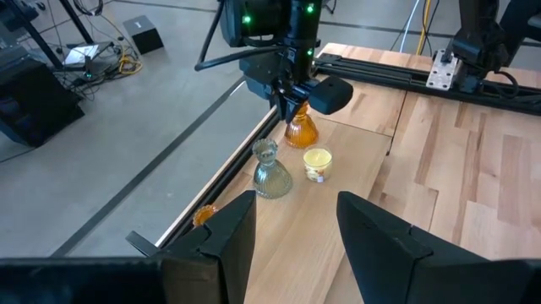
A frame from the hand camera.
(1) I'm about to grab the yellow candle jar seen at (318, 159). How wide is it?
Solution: Around 4.4 centimetres.
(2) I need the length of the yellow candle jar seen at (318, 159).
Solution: Around 6.3 centimetres.
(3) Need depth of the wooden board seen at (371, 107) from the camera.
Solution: Around 65.5 centimetres.
